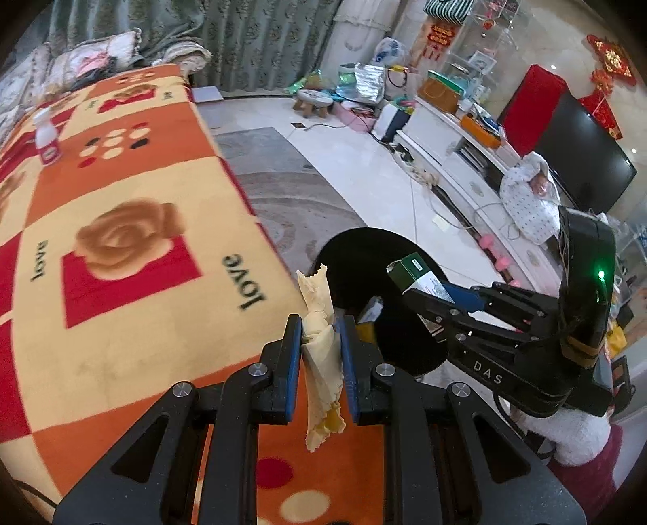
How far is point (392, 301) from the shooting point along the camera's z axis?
40.2 centimetres

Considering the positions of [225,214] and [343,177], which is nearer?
[225,214]

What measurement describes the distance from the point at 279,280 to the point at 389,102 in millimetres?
1885

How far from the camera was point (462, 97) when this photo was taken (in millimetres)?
1128

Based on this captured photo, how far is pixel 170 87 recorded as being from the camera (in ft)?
1.41

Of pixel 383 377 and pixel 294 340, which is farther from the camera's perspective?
pixel 294 340

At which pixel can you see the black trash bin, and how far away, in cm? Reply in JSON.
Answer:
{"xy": [364, 258], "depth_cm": 36.3}

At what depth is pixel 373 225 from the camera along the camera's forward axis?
107.8 centimetres

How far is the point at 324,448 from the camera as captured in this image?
0.15m

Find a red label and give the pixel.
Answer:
(50, 154)

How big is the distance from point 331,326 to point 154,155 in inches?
13.76

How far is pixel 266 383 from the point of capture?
7.3 cm

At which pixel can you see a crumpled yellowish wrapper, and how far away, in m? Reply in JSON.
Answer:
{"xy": [321, 363], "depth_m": 0.104}

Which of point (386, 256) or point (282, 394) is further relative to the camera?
point (386, 256)

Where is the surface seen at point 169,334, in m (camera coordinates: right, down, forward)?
(-0.123, 0.057, 0.171)

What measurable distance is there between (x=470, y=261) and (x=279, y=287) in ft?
4.16

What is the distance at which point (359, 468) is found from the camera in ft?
0.49

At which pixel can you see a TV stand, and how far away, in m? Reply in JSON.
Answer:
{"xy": [464, 153], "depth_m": 1.257}

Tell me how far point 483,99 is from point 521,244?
107.3cm

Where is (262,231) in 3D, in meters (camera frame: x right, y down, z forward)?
(-0.062, -0.035, 0.261)

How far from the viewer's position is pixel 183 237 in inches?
8.81
